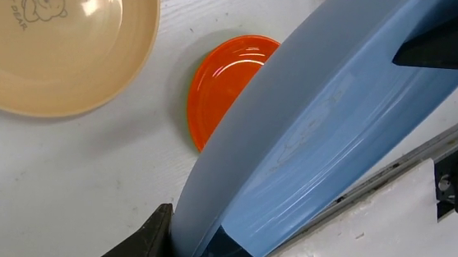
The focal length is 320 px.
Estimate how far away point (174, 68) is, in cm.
33.2
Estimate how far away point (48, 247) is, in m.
0.33
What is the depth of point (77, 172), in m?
0.32
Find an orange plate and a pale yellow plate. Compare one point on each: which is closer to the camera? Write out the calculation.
Orange plate: pixel (229, 68), depth ≈ 34.1 cm
Pale yellow plate: pixel (42, 46), depth ≈ 27.8 cm
Comparison: 27.8 < 34.1
Closer: pale yellow plate
